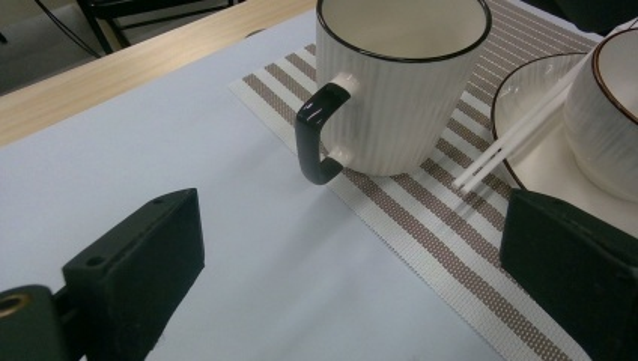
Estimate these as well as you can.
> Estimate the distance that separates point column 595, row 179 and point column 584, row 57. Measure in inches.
4.1 inches.
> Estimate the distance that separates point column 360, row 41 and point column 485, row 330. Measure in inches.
7.5 inches.
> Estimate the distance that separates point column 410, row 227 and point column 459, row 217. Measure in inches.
1.3 inches.
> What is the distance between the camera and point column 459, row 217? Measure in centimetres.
20.8 centimetres.
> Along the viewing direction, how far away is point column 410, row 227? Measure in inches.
8.0 inches.
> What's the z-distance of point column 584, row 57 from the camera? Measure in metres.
0.246 metres.
